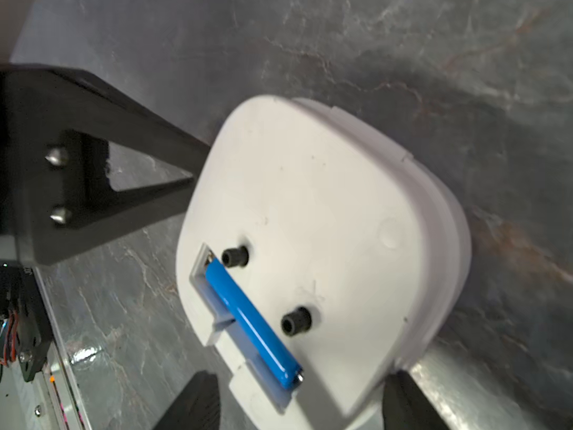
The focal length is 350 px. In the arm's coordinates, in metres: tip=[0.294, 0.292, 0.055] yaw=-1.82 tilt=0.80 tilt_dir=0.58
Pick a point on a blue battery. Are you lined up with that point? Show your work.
Blue battery: pixel (279, 360)
Where the gripper would land, going straight down: (313, 385)
Error right in the picture ≈ -0.011 m
Error up in the picture ≈ 0.004 m
Picture right, in the arm's axes = (cos(yaw), sin(yaw)) = (cos(-1.82), sin(-1.82)) = (-0.247, -0.969)
Picture up, in the arm's axes = (-sin(yaw), cos(yaw)) = (0.969, -0.247)
Move = error right × picture right + error up × picture up = -0.011 × (-0.247, -0.969) + 0.004 × (0.969, -0.247) = (0.007, 0.010) m
Target = tip + move = (0.294, 0.292) + (0.007, 0.010) = (0.301, 0.302) m
Length of the move = √(0.007² + 0.010²) = 0.012 m
Lined up (within 0.02 m)? 0.012 < 0.02, so yes
